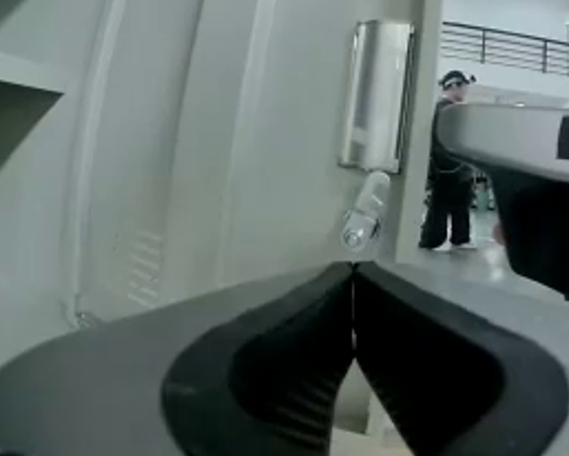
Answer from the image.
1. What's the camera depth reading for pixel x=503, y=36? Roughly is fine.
About 469 cm.
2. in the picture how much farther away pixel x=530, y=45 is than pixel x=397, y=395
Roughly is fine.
About 450 cm.
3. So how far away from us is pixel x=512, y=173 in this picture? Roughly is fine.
About 14 cm.
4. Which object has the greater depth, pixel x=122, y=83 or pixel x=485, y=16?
Pixel x=485, y=16.
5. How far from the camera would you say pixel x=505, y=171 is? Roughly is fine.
About 14 cm.
